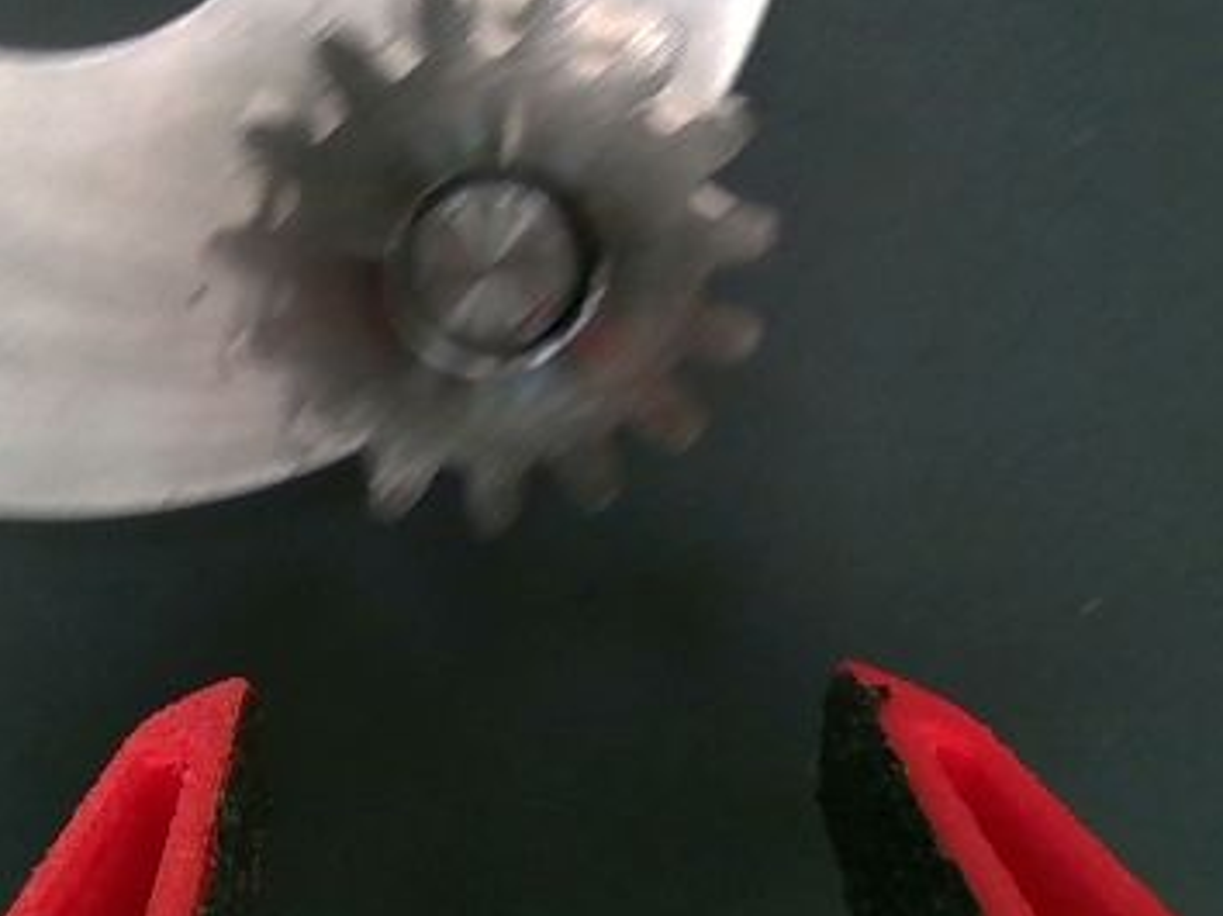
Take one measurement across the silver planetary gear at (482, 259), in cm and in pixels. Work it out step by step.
Physical size ≈ 3.6 cm
Edges: (298, 400), (686, 105)
Size in pixels = √((686 - 298)² + (400 - 105)²) = 487 px
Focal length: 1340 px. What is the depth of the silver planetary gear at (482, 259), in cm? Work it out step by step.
Depth = focal length × physical size / size in pixels = 1340 × 3.6 / 487 = 9.9 cm
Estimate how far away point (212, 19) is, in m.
0.121
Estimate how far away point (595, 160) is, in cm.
9.6
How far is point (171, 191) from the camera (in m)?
0.126
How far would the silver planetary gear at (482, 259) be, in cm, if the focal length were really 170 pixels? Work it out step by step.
Depth = focal length × physical size / size in pixels = 170 × 3.6 / 487 = 1.3 cm
